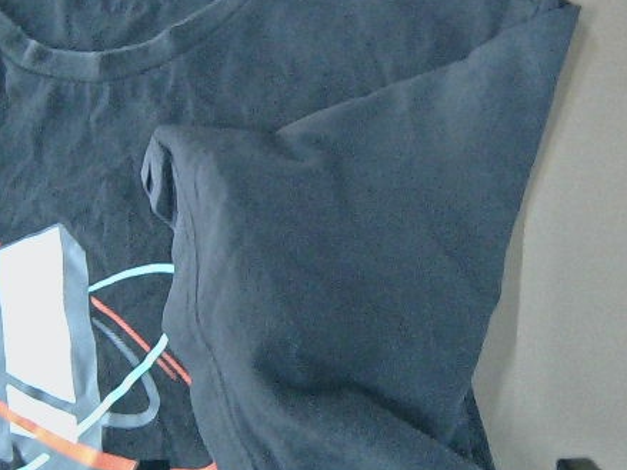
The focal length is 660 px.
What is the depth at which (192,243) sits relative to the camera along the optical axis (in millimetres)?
271

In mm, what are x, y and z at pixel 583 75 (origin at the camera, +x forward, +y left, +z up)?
(278, -113, 67)

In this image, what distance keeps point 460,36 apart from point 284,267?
13.0 centimetres

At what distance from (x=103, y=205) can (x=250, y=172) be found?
0.288ft

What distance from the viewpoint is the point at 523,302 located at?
0.267 meters

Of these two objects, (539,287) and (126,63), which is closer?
(539,287)

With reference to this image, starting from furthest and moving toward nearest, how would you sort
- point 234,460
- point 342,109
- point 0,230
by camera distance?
point 0,230 > point 342,109 > point 234,460

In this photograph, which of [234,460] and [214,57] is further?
[214,57]

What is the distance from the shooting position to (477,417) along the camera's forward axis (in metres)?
0.264

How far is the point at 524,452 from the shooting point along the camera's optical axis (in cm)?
26.1

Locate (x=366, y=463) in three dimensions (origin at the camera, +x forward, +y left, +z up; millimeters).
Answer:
(227, -18, -78)

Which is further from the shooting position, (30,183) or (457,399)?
(30,183)

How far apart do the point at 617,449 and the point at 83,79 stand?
29.4 cm

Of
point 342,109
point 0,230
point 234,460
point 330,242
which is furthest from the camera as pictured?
point 0,230

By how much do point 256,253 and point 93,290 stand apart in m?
0.099

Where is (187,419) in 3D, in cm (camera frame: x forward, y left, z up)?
(28.8, 5.5, -8.0)

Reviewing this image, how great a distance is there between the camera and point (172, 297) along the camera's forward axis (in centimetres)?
28.5

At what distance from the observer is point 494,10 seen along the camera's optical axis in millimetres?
289

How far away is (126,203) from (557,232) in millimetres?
194

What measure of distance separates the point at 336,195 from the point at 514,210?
0.073 meters

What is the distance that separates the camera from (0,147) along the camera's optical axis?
336 mm

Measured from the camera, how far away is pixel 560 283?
266 millimetres

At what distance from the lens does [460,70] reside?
0.938 feet
